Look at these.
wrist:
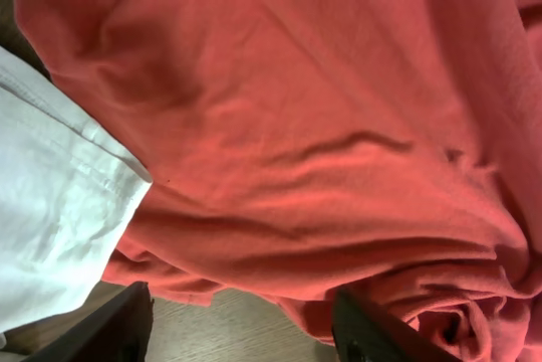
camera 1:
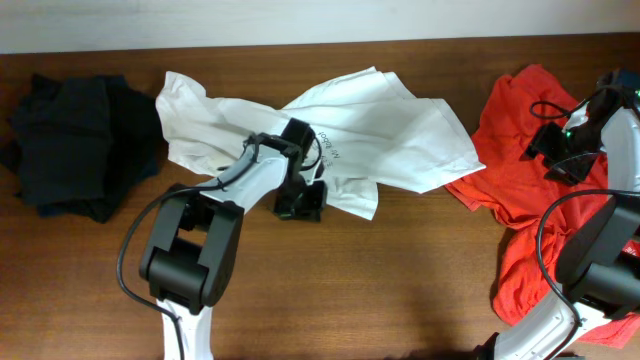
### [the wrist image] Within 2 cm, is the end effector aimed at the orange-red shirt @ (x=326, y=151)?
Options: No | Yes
No

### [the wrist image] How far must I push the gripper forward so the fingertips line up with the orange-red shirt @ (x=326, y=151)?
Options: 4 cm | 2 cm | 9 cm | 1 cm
9 cm

